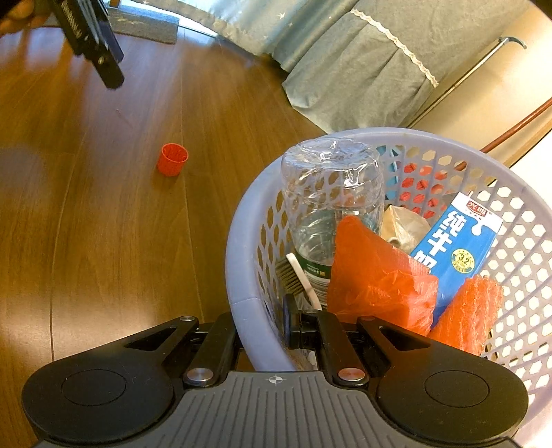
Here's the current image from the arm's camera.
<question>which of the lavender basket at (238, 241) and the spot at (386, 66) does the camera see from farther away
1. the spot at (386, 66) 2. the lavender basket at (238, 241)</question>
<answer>1.</answer>
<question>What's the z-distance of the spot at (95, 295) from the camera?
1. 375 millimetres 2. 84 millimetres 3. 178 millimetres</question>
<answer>3.</answer>
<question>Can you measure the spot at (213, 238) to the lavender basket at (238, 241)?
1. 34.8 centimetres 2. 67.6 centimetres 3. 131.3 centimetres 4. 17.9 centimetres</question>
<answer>4.</answer>
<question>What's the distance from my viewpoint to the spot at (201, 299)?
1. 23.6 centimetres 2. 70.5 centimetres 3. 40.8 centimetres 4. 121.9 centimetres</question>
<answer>1.</answer>
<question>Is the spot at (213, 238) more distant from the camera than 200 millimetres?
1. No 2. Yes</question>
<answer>2.</answer>
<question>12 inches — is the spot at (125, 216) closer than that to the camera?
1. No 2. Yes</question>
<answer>2.</answer>
